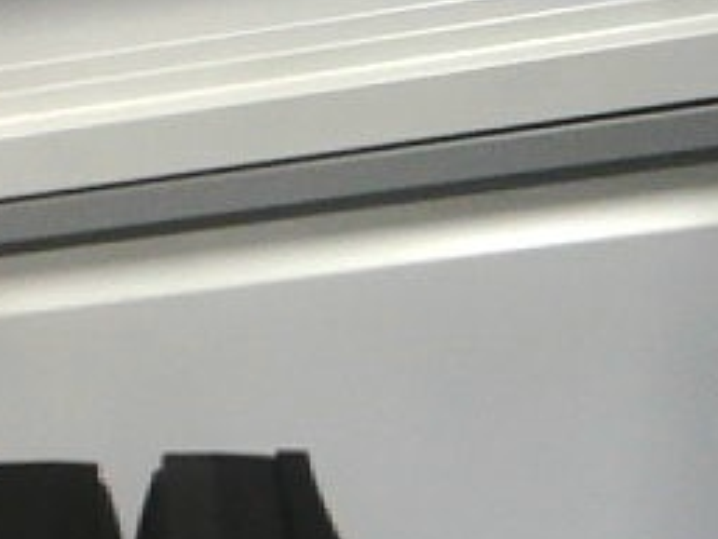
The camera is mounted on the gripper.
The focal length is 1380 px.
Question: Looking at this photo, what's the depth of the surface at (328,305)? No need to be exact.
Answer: Approximately 53 cm

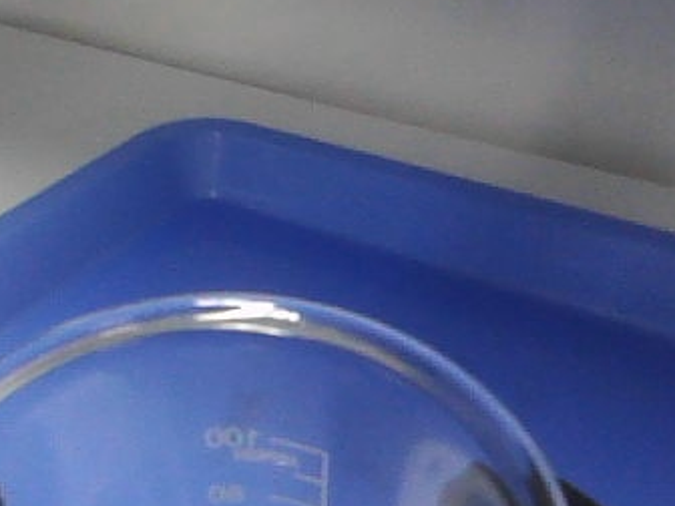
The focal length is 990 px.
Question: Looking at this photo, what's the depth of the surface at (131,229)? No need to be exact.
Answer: Approximately 42 cm

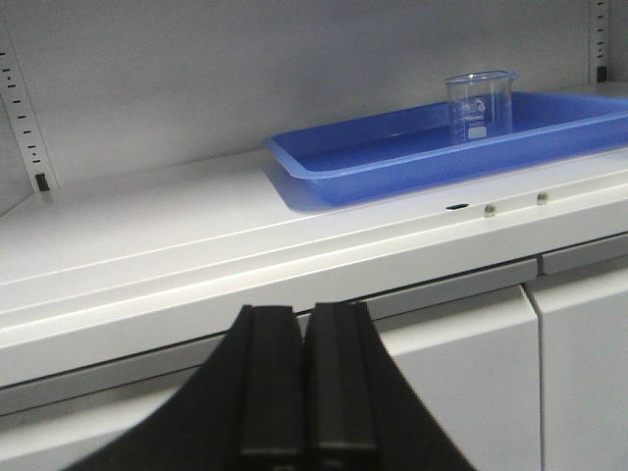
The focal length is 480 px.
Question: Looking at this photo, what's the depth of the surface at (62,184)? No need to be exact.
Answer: Approximately 67 cm

